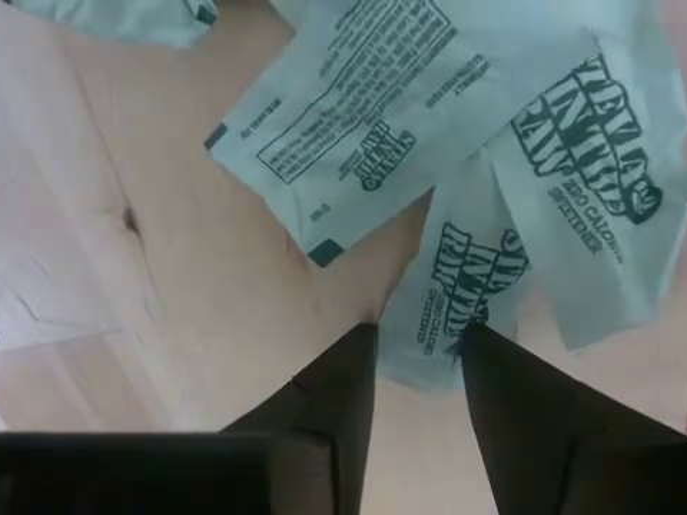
<question>What depth does the camera see pixel (580,385) at, in inches? Digits only.</question>
<answer>2.8</answer>
<question>Find the distance between pixel (493,441) and the camera. In inches, please. Digits only.</question>
<answer>3.3</answer>
<question>depth of pixel (140,192)
In inches, please. Digits only.</question>
<answer>3.1</answer>
<question>Tell me how far into the scene pixel (73,133) sits, measured from the camera. In inches, please. Digits only.</question>
<answer>2.9</answer>
<question>Less than 7 inches from the camera: is that where pixel (504,464) is? True or false?</question>
<answer>True.</answer>
<question>How much distance lies between pixel (140,192) and pixel (493,441), point to point, in inches? Digits only.</question>
<answer>3.0</answer>
